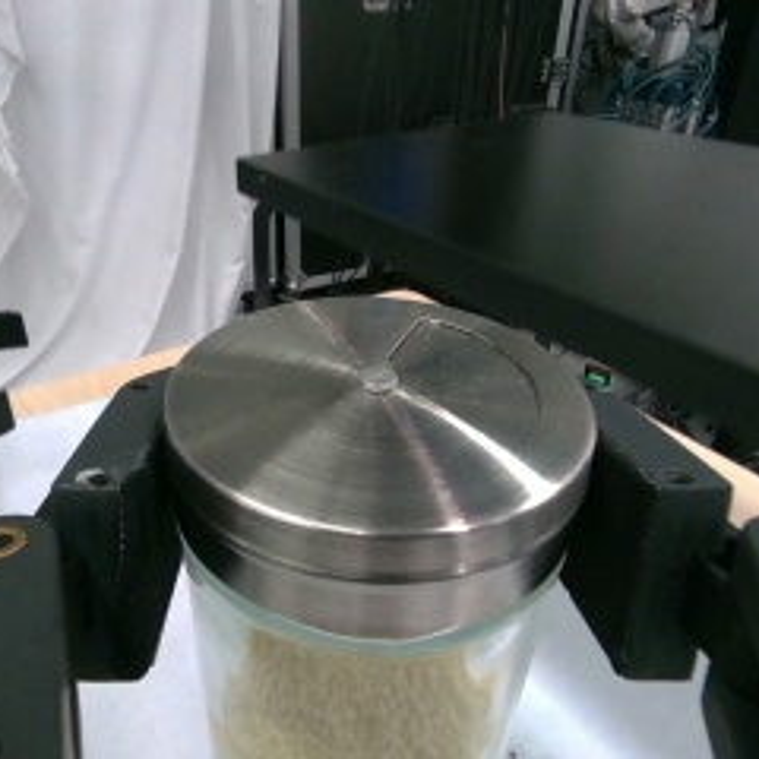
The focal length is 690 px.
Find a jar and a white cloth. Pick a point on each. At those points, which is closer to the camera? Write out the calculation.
Jar: pixel (381, 428), depth ≈ 8.0 cm
White cloth: pixel (77, 124), depth ≈ 158.4 cm
Depths: 8.0 < 158.4
Answer: jar
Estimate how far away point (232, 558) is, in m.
0.075
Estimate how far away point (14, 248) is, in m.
1.634
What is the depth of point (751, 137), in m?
1.987
